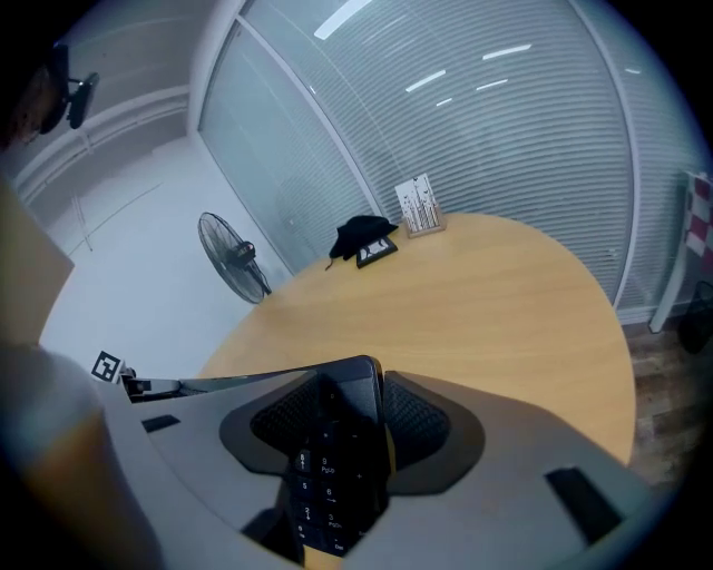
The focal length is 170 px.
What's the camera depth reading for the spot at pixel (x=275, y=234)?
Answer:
50.1 in
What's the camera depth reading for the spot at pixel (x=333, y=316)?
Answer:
12.3 in
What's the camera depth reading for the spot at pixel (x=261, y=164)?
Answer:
33.6 in
